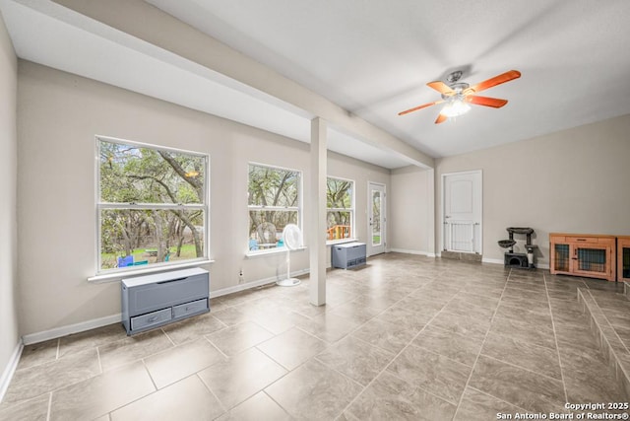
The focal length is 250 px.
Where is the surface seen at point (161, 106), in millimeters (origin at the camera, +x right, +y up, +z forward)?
(-1941, 1311, 3121)

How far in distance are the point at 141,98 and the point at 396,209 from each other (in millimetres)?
6709

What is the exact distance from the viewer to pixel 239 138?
12.7 ft

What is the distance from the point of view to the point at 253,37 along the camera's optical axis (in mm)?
2178

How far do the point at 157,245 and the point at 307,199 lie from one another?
2650 mm

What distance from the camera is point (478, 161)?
602 cm

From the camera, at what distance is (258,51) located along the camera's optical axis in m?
2.35

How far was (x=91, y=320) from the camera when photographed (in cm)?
260

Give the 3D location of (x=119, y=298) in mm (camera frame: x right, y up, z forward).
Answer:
(-2200, -986, 2771)

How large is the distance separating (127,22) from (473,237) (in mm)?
7136

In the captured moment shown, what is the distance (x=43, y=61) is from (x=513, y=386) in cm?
478

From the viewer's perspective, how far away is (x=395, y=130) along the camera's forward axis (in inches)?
180

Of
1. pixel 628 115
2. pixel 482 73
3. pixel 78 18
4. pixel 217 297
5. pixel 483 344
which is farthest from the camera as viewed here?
pixel 628 115

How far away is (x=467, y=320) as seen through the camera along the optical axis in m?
2.75

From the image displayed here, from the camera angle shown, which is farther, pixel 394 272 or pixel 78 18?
pixel 394 272

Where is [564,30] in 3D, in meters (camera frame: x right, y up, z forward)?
(2.22, 1.60, 2.19)

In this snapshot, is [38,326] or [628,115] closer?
[38,326]

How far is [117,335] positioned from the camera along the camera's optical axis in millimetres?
2477

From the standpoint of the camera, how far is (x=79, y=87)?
2562 mm

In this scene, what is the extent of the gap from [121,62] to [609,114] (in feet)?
24.1

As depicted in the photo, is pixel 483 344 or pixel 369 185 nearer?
pixel 483 344

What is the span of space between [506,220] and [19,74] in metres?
7.99

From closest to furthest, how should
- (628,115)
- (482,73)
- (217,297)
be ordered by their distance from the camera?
(482,73) → (217,297) → (628,115)
